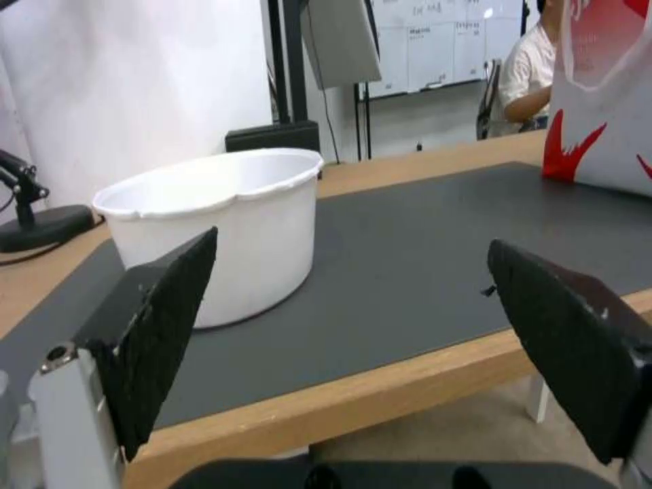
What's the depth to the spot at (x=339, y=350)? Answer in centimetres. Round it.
27 centimetres or so.
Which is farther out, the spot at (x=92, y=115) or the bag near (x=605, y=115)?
Looks like the spot at (x=92, y=115).
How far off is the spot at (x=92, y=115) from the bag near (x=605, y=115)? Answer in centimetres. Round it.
About 95 centimetres, straight-line.
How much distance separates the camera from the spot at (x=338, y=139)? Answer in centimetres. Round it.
About 300 centimetres from the camera.
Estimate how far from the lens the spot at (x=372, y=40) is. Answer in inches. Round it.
Looks like 68 inches.
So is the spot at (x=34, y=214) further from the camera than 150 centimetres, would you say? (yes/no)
No.
